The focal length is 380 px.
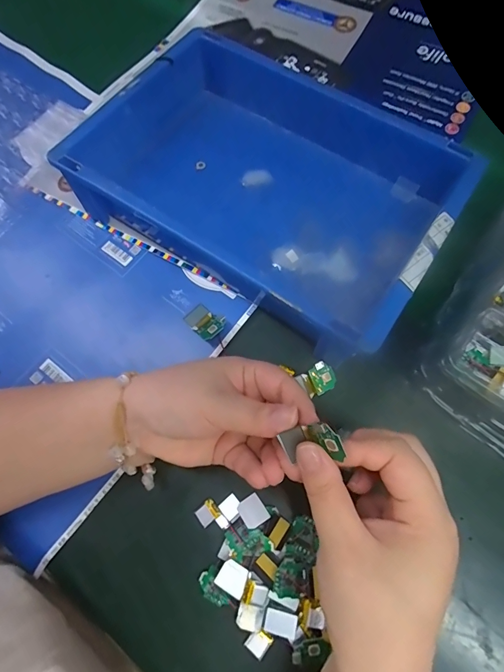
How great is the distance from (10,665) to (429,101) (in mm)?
581

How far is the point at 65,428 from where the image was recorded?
0.816 ft

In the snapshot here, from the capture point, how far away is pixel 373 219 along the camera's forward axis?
357 mm

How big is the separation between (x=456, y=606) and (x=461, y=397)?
0.472ft

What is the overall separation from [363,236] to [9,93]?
0.427m

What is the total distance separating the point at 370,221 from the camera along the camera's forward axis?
35.7 cm

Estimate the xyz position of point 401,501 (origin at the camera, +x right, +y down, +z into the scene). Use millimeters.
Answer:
(74, 82, 191)

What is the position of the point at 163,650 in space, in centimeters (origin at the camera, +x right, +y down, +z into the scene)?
(-6.2, 22.1, 26.9)

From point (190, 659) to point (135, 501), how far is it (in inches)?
4.43

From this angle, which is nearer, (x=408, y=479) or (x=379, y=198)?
(x=408, y=479)

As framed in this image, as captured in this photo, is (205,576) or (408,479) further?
(205,576)

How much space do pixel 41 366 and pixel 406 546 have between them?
0.992 ft

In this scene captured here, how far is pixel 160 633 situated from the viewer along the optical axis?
27.3 cm

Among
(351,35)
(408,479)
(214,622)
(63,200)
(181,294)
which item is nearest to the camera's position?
(408,479)

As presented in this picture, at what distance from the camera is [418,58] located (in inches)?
17.82

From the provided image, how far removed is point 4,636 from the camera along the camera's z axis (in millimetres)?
191

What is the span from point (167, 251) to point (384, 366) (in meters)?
0.217

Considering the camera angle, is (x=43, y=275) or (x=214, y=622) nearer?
(x=214, y=622)

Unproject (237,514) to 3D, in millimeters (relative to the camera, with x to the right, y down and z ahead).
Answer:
(-11, 133, 284)

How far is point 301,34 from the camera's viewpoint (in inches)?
18.79

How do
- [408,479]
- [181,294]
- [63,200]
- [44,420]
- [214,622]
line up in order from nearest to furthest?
[408,479] < [44,420] < [214,622] < [181,294] < [63,200]

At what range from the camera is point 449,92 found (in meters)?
0.434

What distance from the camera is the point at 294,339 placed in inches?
13.22
